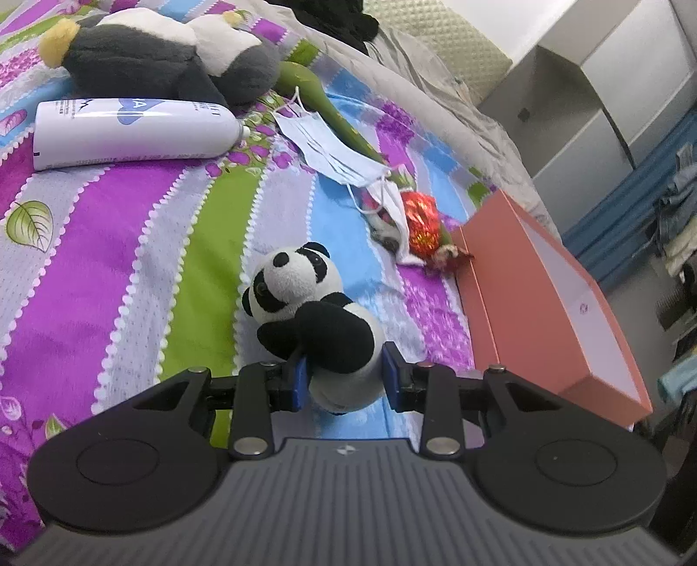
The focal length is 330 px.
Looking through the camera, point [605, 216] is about 75.7 in away.
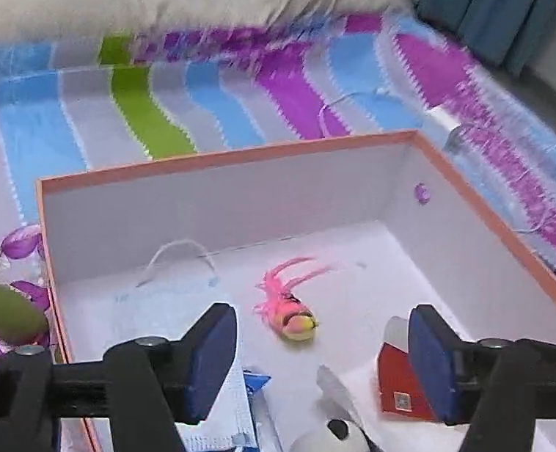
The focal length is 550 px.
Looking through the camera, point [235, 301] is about 18.2 in away.
